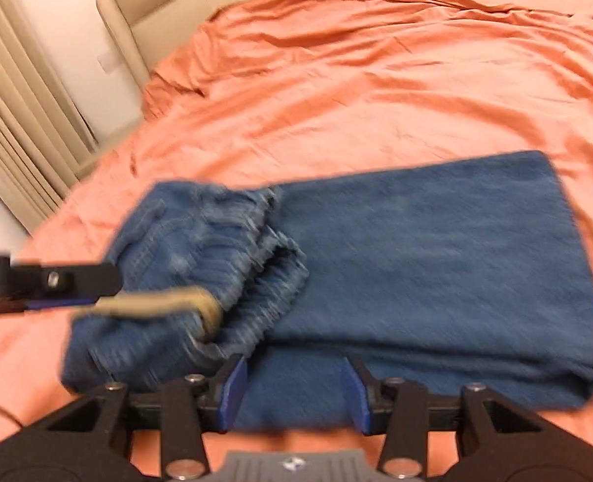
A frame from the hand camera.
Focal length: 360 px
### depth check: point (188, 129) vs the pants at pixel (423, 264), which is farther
point (188, 129)

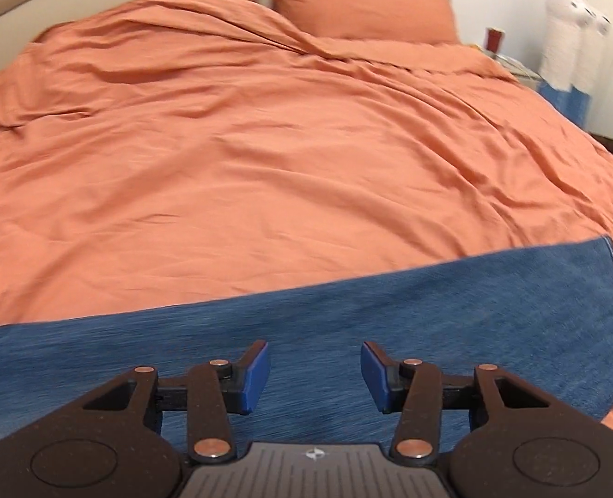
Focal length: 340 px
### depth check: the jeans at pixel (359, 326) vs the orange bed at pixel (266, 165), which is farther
the orange bed

